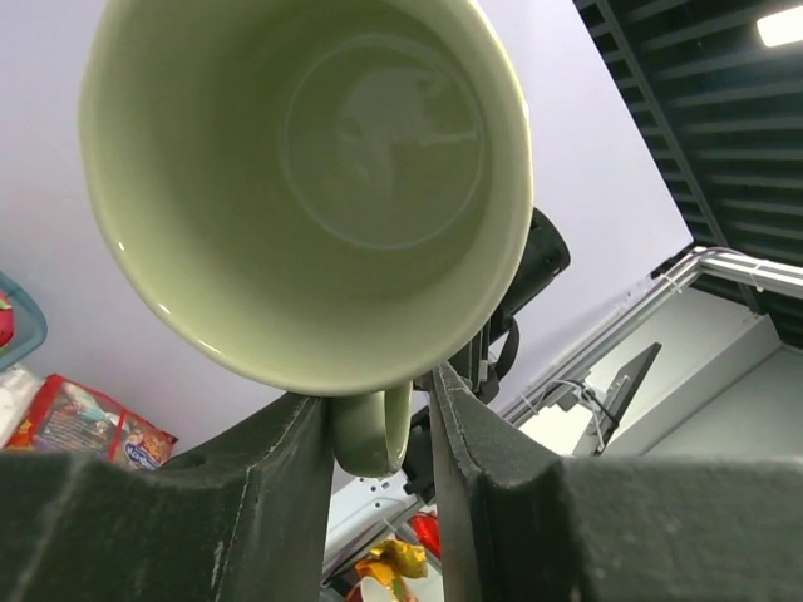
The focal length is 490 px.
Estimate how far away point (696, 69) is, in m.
2.10
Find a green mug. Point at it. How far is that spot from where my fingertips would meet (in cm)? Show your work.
Where the fingertips would meet: pixel (383, 369), depth: about 14.9 cm
Green mug: pixel (308, 166), depth: about 16.1 cm
Forward = object depth - fingertip depth = 16.1 - 14.9 = 1.2 cm
Right of the fingertips: about -2.5 cm
Down from the fingertips: about -6.5 cm
Straight-line distance = sqrt(forward^2 + right^2 + down^2) = sqrt(1.2^2 + (-2.5)^2 + (-6.5)^2) = 7.1 cm
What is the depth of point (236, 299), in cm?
11.8
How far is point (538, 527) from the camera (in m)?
0.03
